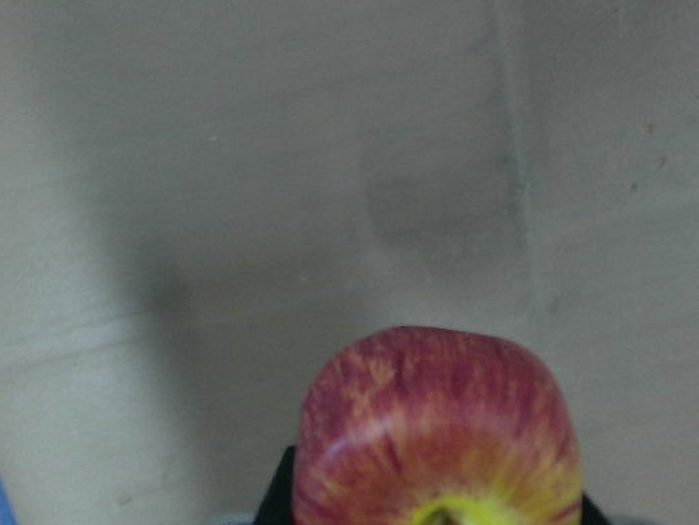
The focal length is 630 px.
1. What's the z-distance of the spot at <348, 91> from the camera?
23.2 centimeters
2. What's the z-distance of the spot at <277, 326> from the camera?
25.6 centimeters
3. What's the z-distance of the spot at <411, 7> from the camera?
22.5 centimeters
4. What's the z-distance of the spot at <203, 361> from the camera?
25.9 centimeters
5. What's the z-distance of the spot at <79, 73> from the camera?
22.7 centimeters
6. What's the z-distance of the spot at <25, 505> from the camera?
27.3 centimeters
